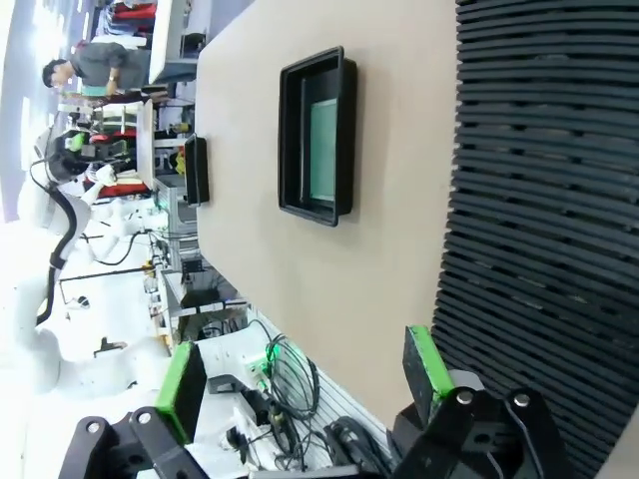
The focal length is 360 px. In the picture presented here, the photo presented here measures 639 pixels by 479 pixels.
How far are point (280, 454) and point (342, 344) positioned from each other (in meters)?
0.784

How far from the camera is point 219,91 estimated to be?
2.489 feet

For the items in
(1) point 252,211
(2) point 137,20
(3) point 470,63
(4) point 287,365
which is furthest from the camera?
(2) point 137,20

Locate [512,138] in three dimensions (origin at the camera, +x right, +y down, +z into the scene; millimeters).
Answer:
(126, -72, 207)

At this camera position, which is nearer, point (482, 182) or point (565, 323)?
point (565, 323)

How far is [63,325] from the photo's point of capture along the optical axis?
6.976 feet

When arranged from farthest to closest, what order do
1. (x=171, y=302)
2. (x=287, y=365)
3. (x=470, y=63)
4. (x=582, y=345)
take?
1. (x=171, y=302)
2. (x=287, y=365)
3. (x=470, y=63)
4. (x=582, y=345)

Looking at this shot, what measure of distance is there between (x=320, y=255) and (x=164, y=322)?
2.341 metres

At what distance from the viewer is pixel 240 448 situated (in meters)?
1.131

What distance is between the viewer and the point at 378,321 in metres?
0.382

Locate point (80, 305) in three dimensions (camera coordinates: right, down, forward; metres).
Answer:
(-1.773, 0.431, 2.242)

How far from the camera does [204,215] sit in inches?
37.52

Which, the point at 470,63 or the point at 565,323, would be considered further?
the point at 470,63

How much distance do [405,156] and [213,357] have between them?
0.802 m

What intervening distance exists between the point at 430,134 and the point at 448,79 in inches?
2.00

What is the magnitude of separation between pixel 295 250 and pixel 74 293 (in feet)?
8.310

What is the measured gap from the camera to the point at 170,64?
171.9 cm

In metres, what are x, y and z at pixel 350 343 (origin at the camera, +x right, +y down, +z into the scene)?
(0.037, 0.117, 0.430)

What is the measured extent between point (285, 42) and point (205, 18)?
13.880 ft

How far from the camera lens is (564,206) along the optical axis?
0.183 metres

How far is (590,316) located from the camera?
174 mm

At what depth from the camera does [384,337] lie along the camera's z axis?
37.4 cm

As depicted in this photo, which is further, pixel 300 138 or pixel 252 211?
pixel 252 211
